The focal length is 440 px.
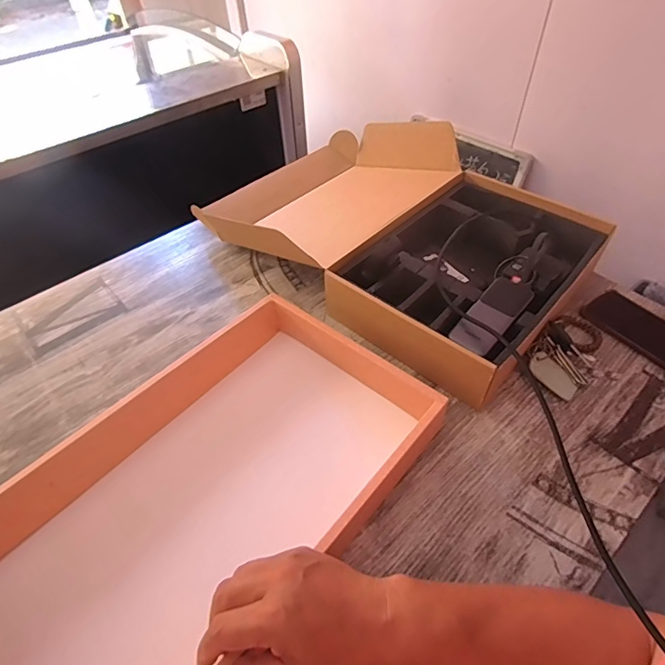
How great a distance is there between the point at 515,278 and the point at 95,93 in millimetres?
2140

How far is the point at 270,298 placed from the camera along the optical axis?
0.601 meters

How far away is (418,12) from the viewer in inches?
52.61

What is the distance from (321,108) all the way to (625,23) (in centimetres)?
114.8

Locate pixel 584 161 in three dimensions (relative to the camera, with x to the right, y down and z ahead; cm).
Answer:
(73.0, -49.4, 128.2)

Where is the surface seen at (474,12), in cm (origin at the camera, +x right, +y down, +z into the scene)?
(39.3, -88.6, 122.3)

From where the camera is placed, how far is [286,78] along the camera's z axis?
3.907 feet

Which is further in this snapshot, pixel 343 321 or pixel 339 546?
pixel 343 321

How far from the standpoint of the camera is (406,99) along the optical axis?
1.522 meters

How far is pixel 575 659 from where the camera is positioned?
1.041 ft

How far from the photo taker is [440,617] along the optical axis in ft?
1.052

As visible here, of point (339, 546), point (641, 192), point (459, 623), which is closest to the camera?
point (459, 623)

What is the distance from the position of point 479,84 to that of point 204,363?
1.251 metres

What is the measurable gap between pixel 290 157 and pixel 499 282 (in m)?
0.963

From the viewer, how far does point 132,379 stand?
59.6 centimetres

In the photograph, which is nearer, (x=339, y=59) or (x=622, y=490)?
(x=622, y=490)

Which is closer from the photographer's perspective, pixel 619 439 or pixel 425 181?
pixel 619 439

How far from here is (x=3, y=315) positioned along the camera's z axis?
69.5cm

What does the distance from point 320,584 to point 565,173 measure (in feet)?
4.591

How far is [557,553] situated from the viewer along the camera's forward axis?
1.422ft

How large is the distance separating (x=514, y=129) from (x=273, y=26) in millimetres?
1136

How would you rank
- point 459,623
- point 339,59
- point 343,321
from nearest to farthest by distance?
point 459,623 < point 343,321 < point 339,59

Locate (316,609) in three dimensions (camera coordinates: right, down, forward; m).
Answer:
(-0.011, 0.193, 0.308)
